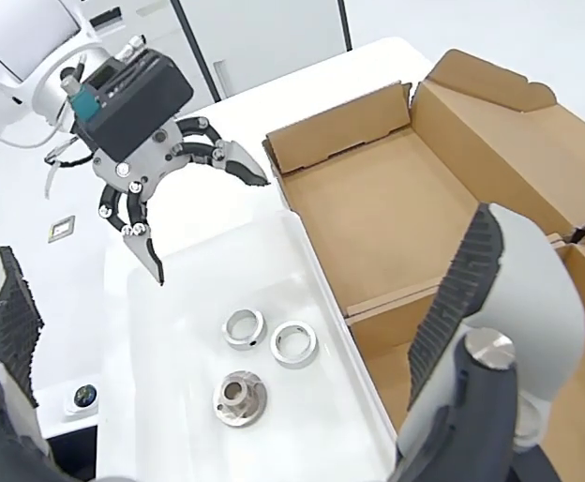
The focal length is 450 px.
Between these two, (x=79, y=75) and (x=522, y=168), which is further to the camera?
(x=522, y=168)

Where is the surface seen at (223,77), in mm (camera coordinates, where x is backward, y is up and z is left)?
(-1085, 402, 181)

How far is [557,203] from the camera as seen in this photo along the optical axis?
1.484ft

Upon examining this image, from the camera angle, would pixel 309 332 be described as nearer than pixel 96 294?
Yes

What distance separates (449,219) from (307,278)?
18.0cm

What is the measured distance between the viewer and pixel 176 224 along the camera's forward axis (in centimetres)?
66.6

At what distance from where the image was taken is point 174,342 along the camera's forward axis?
1.726ft

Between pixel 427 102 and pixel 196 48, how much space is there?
63.0 centimetres

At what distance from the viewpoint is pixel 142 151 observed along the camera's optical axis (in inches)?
13.43

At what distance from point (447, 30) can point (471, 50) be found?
215mm

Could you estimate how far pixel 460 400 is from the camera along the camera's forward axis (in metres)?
0.07

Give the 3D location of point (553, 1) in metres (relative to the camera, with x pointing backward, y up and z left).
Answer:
(-2.028, 1.078, -1.168)

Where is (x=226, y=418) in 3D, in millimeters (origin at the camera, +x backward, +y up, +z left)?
(-448, -175, 70)

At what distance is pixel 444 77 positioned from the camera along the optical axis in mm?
633

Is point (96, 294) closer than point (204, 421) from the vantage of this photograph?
No

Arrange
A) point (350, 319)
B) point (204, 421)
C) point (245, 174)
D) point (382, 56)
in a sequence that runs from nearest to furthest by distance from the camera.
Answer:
1. point (245, 174)
2. point (350, 319)
3. point (204, 421)
4. point (382, 56)

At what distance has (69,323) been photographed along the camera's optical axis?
4.983ft

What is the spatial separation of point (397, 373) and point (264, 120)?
0.49m

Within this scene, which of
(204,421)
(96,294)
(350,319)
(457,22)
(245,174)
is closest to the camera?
(245,174)

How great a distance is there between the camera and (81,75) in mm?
320

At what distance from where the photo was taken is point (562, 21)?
1.92 metres

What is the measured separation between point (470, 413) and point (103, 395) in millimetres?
515

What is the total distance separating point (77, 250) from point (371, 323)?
5.388 feet
